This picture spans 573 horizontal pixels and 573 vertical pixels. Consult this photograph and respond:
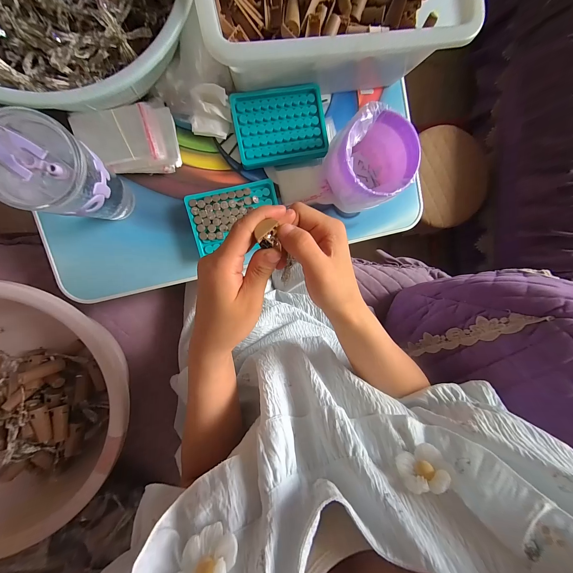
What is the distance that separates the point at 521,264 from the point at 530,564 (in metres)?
0.71

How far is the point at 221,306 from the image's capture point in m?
0.18

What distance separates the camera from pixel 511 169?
2.147 ft

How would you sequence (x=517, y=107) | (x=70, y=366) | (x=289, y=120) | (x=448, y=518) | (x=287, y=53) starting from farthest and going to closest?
(x=517, y=107) > (x=70, y=366) > (x=289, y=120) > (x=287, y=53) > (x=448, y=518)

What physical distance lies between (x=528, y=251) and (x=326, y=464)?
741mm

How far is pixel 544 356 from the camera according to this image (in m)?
0.27

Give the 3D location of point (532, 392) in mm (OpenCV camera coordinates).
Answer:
(273, 118, 273)

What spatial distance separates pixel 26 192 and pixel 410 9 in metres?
0.51

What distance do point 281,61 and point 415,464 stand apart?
0.45 m

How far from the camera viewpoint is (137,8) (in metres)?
0.29

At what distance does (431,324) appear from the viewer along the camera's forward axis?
0.37m

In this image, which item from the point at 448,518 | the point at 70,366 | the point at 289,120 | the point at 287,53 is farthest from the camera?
the point at 70,366

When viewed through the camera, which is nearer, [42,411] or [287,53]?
[287,53]

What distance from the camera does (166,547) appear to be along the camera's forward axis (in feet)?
0.57

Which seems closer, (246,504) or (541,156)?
(246,504)

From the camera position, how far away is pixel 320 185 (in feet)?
1.33

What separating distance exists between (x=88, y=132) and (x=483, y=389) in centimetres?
56.8

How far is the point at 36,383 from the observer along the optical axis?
36.7 centimetres

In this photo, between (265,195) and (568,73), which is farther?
(568,73)

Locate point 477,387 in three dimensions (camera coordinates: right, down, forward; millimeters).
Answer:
(213, 113, 275)

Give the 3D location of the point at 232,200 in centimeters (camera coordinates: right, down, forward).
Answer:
(-7.9, -12.5, 36.0)

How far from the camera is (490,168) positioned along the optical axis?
27.45 inches

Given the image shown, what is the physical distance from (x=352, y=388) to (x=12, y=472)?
0.52 meters
